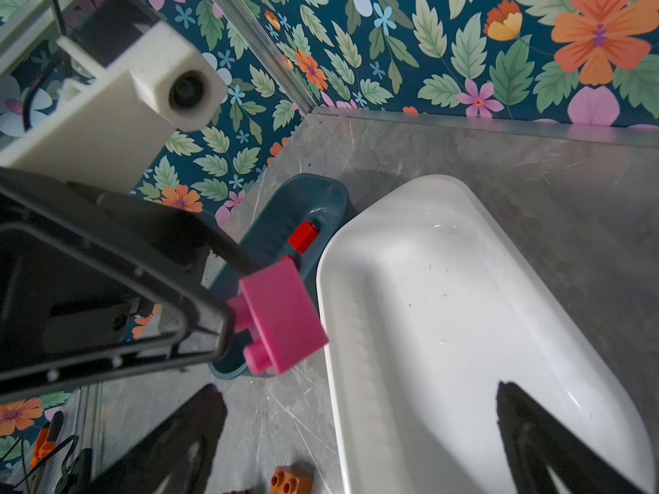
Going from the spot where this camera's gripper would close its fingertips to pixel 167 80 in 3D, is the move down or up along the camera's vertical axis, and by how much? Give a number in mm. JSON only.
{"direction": "up", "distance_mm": 111}

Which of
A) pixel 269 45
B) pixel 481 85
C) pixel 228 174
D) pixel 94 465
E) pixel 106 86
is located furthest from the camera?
pixel 228 174

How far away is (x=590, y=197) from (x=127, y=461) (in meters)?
0.325

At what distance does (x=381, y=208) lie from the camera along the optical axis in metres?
0.277

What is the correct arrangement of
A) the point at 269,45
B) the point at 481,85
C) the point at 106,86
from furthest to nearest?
1. the point at 269,45
2. the point at 481,85
3. the point at 106,86

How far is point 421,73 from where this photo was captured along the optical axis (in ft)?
1.192

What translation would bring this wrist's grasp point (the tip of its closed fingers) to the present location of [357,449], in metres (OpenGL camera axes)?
(0.008, -0.083, -0.100)

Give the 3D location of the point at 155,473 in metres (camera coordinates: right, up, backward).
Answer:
(-0.040, -0.048, -0.068)

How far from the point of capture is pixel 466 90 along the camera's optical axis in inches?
13.08

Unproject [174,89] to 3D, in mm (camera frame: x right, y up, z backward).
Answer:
(-65, 63, -122)

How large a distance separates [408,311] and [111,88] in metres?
0.258

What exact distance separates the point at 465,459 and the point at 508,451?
0.146 metres

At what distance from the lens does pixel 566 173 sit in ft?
0.807

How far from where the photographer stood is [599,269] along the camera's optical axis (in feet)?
0.647

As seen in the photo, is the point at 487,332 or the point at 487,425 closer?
the point at 487,425

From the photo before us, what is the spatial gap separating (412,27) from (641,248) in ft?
1.016

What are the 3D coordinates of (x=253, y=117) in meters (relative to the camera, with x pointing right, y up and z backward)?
(-0.174, 0.283, -0.656)

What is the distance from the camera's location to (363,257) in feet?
1.002

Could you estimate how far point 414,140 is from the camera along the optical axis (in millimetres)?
398

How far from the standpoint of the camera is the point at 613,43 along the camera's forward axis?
7.97 inches

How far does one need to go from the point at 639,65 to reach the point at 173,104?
1.101ft

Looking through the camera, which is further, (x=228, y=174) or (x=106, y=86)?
(x=228, y=174)

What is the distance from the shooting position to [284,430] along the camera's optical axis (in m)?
0.300

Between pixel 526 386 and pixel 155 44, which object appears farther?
pixel 526 386

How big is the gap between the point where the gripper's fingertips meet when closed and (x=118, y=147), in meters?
0.139

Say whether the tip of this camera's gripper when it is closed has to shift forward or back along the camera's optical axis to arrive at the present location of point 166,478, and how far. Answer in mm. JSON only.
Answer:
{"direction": "back", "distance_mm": 21}

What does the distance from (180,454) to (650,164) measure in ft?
1.151
